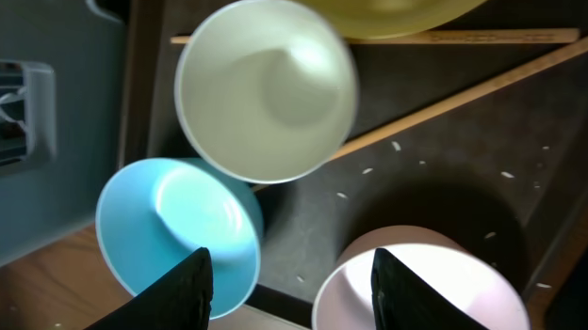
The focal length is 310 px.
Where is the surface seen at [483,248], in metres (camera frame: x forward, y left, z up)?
(0.208, -0.129, -0.057)

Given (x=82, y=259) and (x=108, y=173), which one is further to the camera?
(x=82, y=259)

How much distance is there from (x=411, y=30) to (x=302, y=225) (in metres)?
0.147

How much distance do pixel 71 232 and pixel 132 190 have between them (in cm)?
6.5

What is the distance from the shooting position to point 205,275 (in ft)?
0.320

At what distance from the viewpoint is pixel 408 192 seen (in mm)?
208

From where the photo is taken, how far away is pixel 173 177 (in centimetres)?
23.2

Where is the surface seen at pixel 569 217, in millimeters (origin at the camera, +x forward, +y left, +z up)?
(193, -172, -33)

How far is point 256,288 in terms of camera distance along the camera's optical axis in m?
0.253

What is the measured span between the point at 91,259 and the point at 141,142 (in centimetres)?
14.2

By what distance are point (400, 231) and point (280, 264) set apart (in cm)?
9.8

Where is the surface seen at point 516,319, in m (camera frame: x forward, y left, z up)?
(0.173, -0.125, -0.087)

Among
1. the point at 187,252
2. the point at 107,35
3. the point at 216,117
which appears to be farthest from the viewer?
the point at 187,252

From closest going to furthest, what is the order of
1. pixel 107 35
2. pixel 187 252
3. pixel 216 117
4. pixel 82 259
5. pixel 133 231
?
1. pixel 216 117
2. pixel 107 35
3. pixel 133 231
4. pixel 187 252
5. pixel 82 259

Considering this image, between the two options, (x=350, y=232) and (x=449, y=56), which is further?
(x=350, y=232)

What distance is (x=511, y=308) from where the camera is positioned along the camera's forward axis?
6.87 inches

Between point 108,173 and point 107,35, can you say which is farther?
point 108,173

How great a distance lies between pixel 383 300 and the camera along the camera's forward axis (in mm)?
85

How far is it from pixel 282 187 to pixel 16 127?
217 mm

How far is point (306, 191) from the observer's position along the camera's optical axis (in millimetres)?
222

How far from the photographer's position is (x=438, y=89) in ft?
0.615

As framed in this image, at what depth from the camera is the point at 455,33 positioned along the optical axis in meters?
0.175
